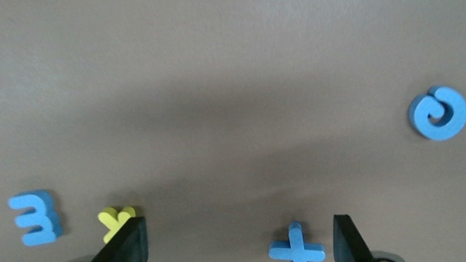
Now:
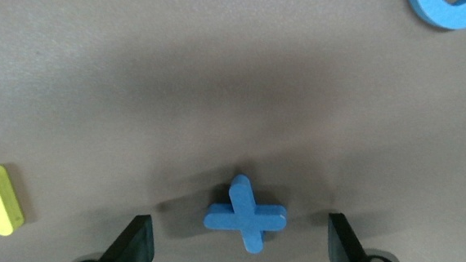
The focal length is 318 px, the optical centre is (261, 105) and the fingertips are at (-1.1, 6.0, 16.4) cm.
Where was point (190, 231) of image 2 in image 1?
[257, 260]
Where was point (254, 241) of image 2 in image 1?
out of view
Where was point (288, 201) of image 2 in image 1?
[325, 241]
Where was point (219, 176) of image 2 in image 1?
[281, 222]
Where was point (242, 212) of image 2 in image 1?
[296, 247]
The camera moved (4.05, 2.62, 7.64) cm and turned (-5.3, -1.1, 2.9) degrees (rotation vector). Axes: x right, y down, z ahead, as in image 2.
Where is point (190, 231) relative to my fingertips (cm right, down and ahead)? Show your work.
Match in image 1: (257, 260)
Lens distortion: small
With the camera's turn undone = (257, 260) rotated by (5.3, 1.1, -2.9) degrees = (270, 225)
Parallax in x = 270 − 190 = 80 px
Pixels from centre = 270 − 261 = 9 px
Depth = (focal length × move right − pixels from centre × move ahead) ÷ parallax = (318 × 4.05 − 9 × 7.64) ÷ 80 = (1287.9 − 68.76) ÷ 80 = 1219.14 ÷ 80 = 15.2 cm
Right of the camera = (x − centre x) × depth ÷ focal length = (190 − 261) × 15.2 ÷ 318 = -3.4 cm
Down from the camera = (y − centre y) × depth ÷ focal length = (231 − 105) × 15.2 ÷ 318 = 6.0 cm
From the fingertips = (right, down, depth) − fingertips = (-3.4, 6.0, 15.2) − (-1.1, 6.0, 16.4) = (-2.3, 0.0, -1.2) cm
Is that point where the fingertips would close? maybe
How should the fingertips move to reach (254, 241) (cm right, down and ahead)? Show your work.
Match in image 1: out of view, so can't triangulate
Depth ≈ 14.5 cm
Right of the camera = (x − centre x) × depth ÷ focal length = (254 − 261) × 14.5 ÷ 318 = -0.3 cm
Down from the camera = (y − centre y) × depth ÷ focal length = (241 − 105) × 14.5 ÷ 318 = 6.2 cm
From the fingertips = (right, down, depth) − fingertips = (-0.3, 6.2, 14.5) − (-1.1, 6.0, 16.4) = (0.8, 0.2, -1.9) cm
Is that point where the fingertips would close? yes
